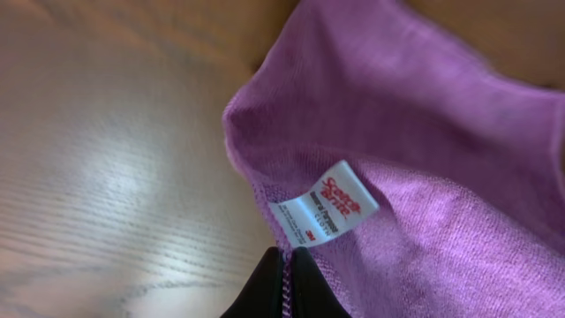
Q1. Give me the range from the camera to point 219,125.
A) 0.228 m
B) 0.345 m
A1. A

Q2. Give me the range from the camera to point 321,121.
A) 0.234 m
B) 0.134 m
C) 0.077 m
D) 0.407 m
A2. A

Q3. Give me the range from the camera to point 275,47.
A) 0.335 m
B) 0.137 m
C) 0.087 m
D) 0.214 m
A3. D

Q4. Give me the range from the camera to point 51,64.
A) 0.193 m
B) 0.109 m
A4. A

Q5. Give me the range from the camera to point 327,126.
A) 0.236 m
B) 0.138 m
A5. A

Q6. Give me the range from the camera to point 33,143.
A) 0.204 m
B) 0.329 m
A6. A

